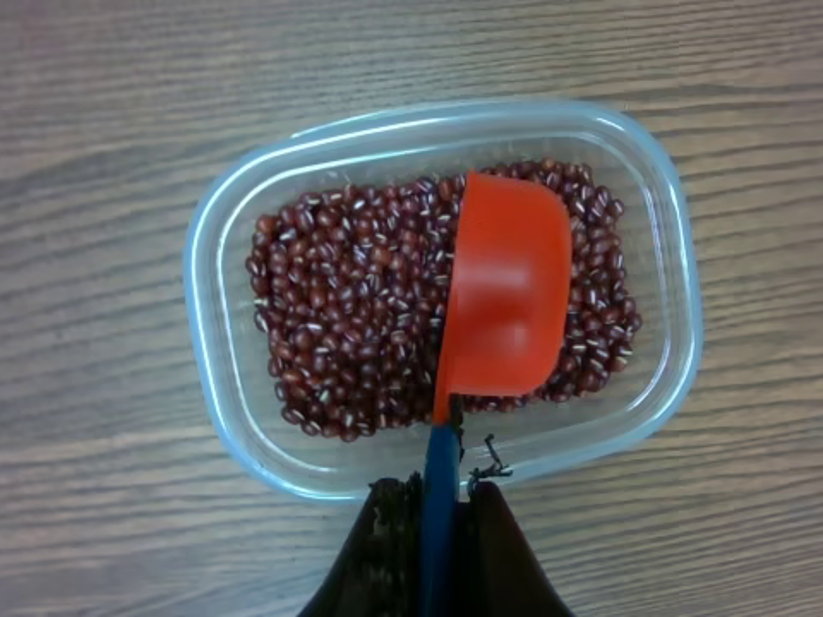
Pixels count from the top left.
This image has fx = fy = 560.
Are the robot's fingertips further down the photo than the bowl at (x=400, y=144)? Yes.
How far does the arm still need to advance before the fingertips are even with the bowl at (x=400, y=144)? 4.2 in or so.
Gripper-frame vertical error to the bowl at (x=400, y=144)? You'd move 1.8 in up.
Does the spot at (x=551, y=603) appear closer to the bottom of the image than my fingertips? Yes.
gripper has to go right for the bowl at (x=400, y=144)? No.
